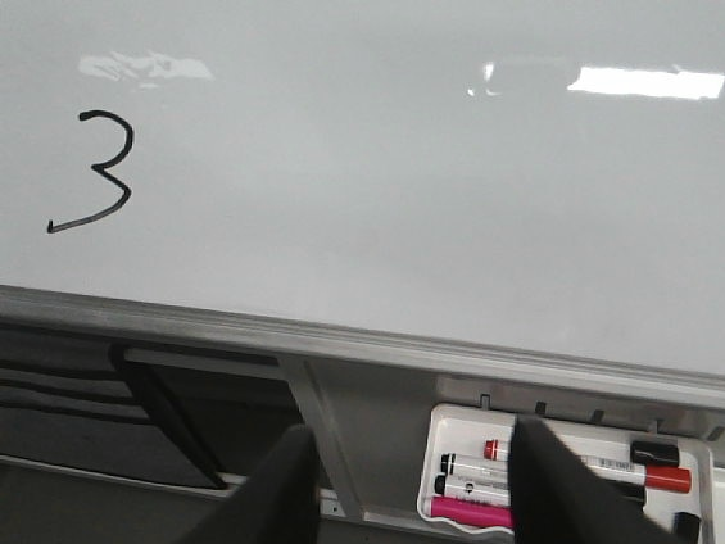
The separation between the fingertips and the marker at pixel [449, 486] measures 35.0 cm.
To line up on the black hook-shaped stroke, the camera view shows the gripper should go up.
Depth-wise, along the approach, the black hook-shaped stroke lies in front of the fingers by 25.4 cm.
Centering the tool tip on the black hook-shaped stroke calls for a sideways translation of 17.1 cm to the left.
